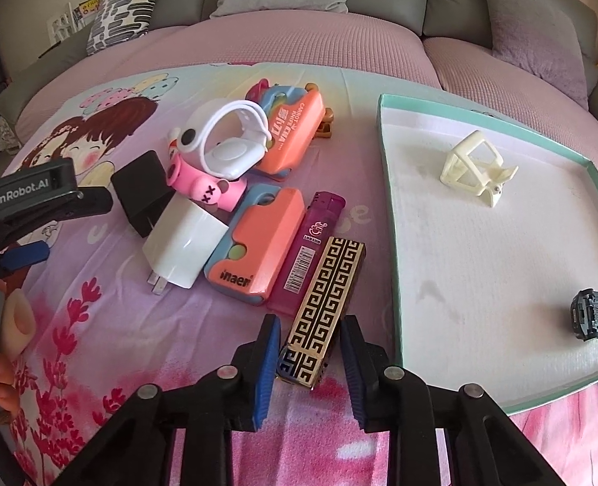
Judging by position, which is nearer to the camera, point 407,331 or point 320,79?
point 407,331

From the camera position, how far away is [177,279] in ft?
0.424

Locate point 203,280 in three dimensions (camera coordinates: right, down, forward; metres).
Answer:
(-0.056, 0.021, 0.149)

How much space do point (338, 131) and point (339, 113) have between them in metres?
0.028

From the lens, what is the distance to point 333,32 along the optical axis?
1.300ft

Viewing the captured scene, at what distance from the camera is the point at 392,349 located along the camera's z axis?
0.123 m

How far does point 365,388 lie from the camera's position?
0.073 m

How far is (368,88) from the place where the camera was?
10.10 inches

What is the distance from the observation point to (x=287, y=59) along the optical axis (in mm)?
339

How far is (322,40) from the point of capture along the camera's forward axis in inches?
14.58

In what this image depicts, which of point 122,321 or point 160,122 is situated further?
point 160,122

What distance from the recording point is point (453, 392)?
6.7 cm

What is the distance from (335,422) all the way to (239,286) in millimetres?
82

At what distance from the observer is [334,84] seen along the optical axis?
0.852 ft

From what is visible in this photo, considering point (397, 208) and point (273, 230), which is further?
point (397, 208)

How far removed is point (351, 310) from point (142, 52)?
2.501 ft

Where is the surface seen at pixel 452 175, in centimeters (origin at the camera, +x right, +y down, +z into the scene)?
(11.1, -5.0, 16.8)

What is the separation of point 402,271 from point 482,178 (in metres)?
0.089

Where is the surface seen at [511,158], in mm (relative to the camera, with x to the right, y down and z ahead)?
(206, -85, 192)

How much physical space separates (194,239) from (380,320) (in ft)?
0.342

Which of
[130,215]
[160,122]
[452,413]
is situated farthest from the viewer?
[160,122]

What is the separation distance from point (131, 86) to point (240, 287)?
400 millimetres

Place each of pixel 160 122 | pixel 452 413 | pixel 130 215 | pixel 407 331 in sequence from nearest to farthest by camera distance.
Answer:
pixel 452 413, pixel 407 331, pixel 130 215, pixel 160 122
